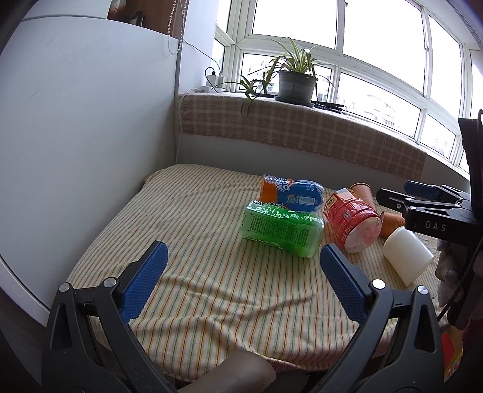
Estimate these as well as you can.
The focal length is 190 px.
In a mirror-image copy of the picture, is the green bottle at [295, 232] farther left than the white cup?
=> no
A vertical line sweeps across the photo from left to right. Which does it reach last, the white cup or the green bottle at [295, 232]?
=> the white cup
